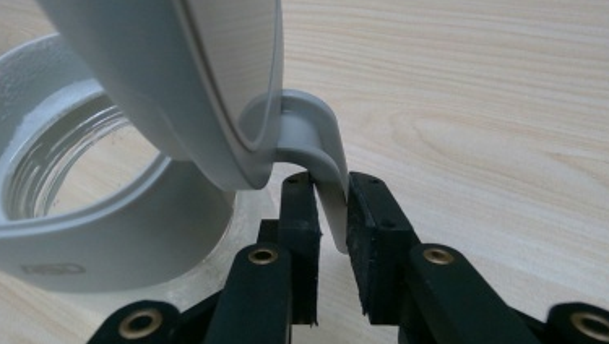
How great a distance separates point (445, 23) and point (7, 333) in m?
0.32

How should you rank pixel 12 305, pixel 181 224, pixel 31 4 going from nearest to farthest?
pixel 181 224, pixel 12 305, pixel 31 4

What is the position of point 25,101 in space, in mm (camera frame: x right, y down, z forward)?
(-118, -30, 147)

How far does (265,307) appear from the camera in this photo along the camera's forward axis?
5.7cm

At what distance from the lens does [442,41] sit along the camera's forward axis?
24.9 cm

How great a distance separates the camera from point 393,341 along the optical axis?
140 millimetres

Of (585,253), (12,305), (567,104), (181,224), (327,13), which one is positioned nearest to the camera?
(181,224)

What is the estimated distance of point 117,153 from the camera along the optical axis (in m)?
0.23

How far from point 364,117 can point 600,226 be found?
125 mm

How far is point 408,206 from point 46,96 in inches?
6.86

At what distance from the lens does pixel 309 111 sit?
0.344 ft

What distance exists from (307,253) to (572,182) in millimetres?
161

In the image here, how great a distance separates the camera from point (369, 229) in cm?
7.9

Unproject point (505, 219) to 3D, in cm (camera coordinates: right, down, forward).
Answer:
(9.5, 2.3, 16.6)

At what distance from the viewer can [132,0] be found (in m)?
0.04

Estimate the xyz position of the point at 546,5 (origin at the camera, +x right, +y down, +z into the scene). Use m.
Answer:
(0.174, -0.119, 0.256)

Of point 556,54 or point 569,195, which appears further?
point 556,54

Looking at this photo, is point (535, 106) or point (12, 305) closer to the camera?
point (12, 305)

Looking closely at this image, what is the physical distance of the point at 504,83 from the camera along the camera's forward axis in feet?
0.71

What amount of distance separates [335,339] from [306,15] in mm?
248

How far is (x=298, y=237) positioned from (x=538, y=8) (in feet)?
0.91

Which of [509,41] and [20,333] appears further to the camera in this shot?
[509,41]

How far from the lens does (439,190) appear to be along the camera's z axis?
0.18 meters
